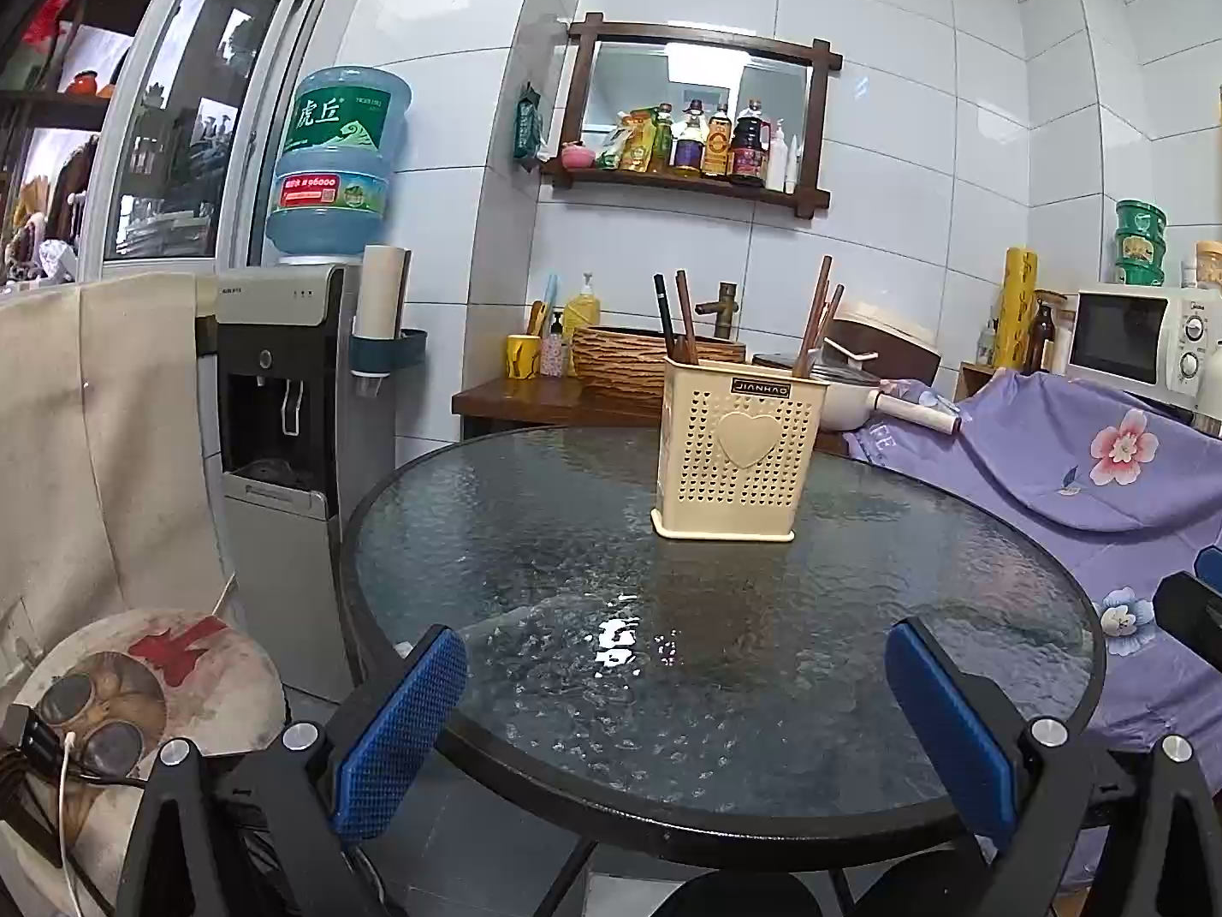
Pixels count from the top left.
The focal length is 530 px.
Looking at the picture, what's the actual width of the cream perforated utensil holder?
5.4 inches
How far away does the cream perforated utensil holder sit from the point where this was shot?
17.8 inches
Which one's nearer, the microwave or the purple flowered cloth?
The purple flowered cloth
